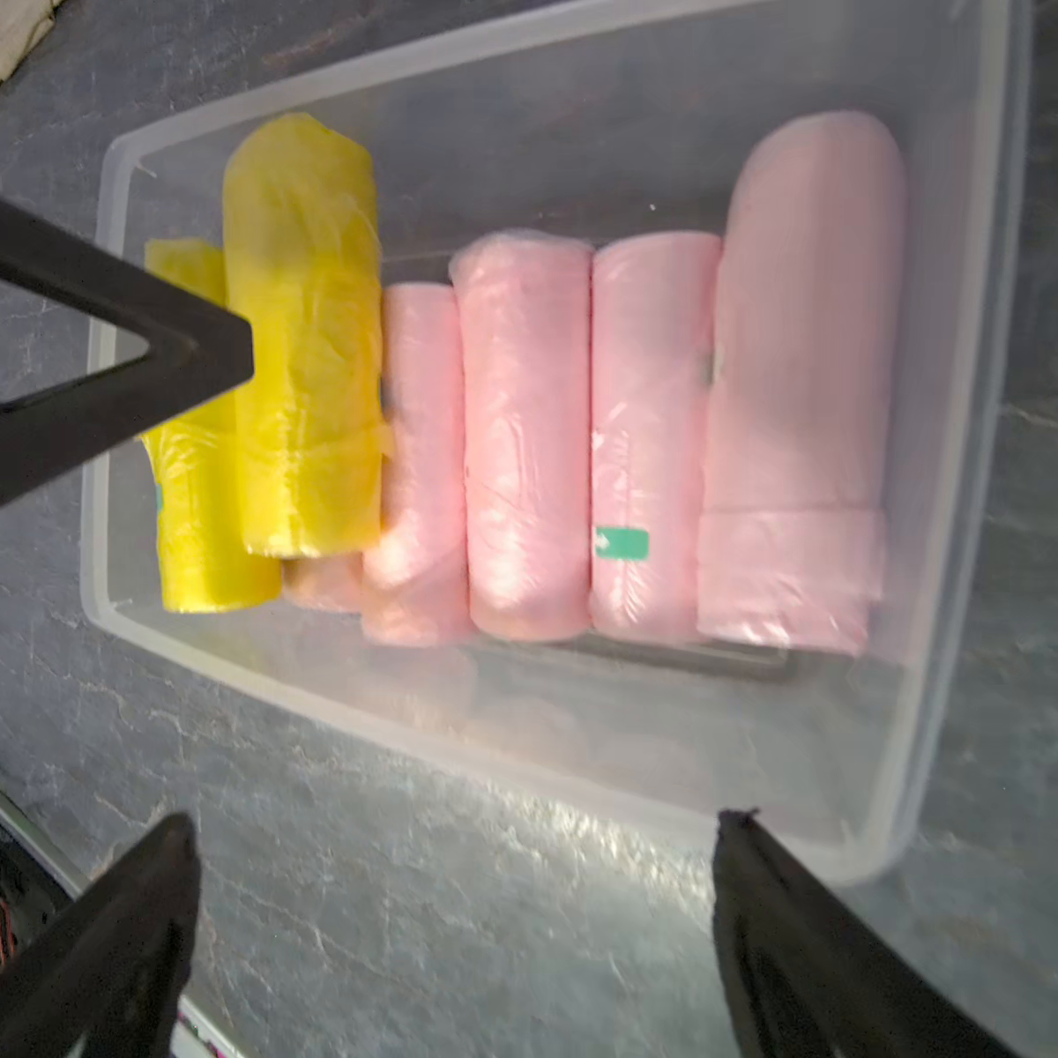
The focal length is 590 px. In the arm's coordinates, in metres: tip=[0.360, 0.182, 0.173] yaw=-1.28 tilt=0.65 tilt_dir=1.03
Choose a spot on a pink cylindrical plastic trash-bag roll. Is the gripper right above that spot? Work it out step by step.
Pink cylindrical plastic trash-bag roll: at (812, 251)
Spot straight below the gripper: (636, 651)
Error right in the picture ≈ 0.056 m
Error up in the picture ≈ 0.118 m
Picture right, in the arm's axes = (cos(yaw), sin(yaw)) = (cos(-1.28), sin(-1.28)) = (0.287, -0.958)
Picture up, in the arm's axes = (-sin(yaw), cos(yaw)) = (0.958, 0.287)
Move = error right × picture right + error up × picture up = 0.056 × (0.287, -0.958) + 0.118 × (0.958, 0.287) = (0.129, -0.020) m
Goal = tip + move = (0.360, 0.182) + (0.129, -0.020) = (0.489, 0.162) m
Distance to move = √(0.129² + (-0.020)²) = 0.131 m
Lined up (within 0.02 m)? 0.131 ≥ 0.02, so no
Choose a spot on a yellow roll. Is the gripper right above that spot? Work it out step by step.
Yellow roll: at (301, 236)
Spot straight below the gripper: (636, 651)
Error right in the picture ≈ -0.088 m
Error up in the picture ≈ 0.135 m
Picture right, in the arm's axes = (cos(yaw), sin(yaw)) = (cos(-1.28), sin(-1.28)) = (0.287, -0.958)
Picture up, in the arm's axes = (-sin(yaw), cos(yaw)) = (0.958, 0.287)
Move = error right × picture right + error up × picture up = -0.088 × (0.287, -0.958) + 0.135 × (0.958, 0.287) = (0.104, 0.123) m
Goal = tip + move = (0.360, 0.182) + (0.104, 0.123) = (0.464, 0.305) m
Distance to move = √(0.104² + 0.123²) = 0.161 m
Lined up (within 0.02 m)? 0.161 ≥ 0.02, so no
